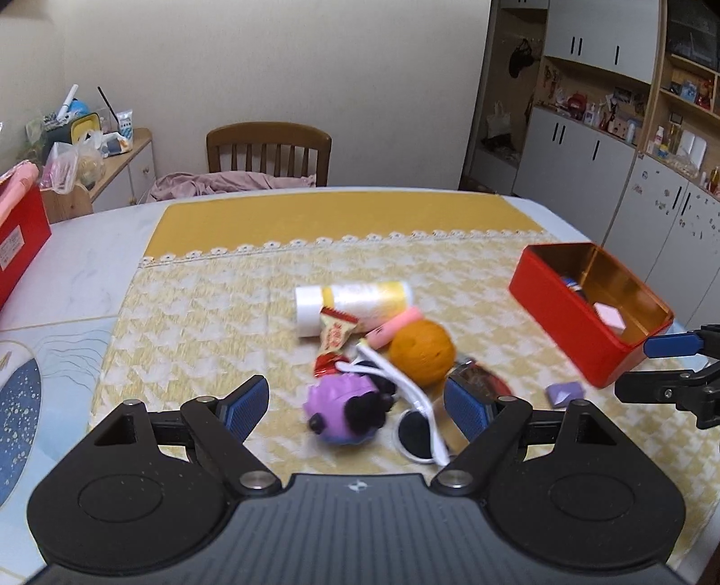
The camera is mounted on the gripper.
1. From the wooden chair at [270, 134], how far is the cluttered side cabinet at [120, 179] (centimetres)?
53.4
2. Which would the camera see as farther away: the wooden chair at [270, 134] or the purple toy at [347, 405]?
wooden chair
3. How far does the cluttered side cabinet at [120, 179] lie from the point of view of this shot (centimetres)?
65.6
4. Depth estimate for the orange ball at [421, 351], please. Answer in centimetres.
24.9
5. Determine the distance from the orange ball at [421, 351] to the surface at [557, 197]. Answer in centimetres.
252.1
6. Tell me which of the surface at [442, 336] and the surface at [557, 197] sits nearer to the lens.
surface at [442, 336]
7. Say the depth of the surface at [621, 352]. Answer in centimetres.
25.0
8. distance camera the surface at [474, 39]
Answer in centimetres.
102.7
